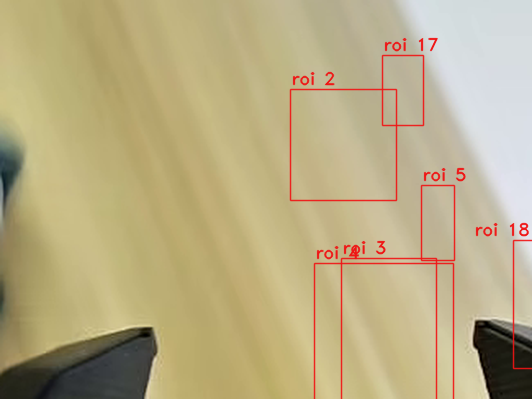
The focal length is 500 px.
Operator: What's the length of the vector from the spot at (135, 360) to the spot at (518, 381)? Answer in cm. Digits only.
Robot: 6.8
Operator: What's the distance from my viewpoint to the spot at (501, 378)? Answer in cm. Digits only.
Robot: 8.1
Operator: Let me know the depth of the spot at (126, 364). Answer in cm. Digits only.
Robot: 8.9
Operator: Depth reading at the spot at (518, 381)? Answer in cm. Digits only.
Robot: 7.4
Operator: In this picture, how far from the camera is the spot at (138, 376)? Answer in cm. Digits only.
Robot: 9.4
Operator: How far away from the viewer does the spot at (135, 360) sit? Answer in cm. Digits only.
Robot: 9.2
